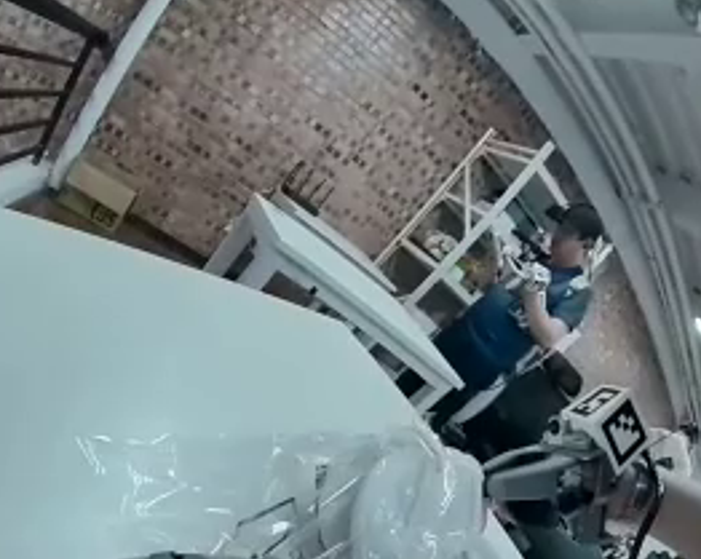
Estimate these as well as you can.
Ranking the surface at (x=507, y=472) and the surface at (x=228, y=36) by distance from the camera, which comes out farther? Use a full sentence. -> Of the pair the surface at (x=507, y=472) and the surface at (x=228, y=36), the one farther out is the surface at (x=228, y=36).
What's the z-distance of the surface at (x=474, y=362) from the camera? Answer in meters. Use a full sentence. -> In this image, the depth of the surface at (x=474, y=362) is roughly 1.99 m.
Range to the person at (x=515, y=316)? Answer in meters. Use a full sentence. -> The camera sees the person at (x=515, y=316) at a depth of 1.91 m.
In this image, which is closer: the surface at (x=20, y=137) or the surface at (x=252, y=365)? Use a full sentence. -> Between the surface at (x=20, y=137) and the surface at (x=252, y=365), the one closer to the camera is the surface at (x=252, y=365).
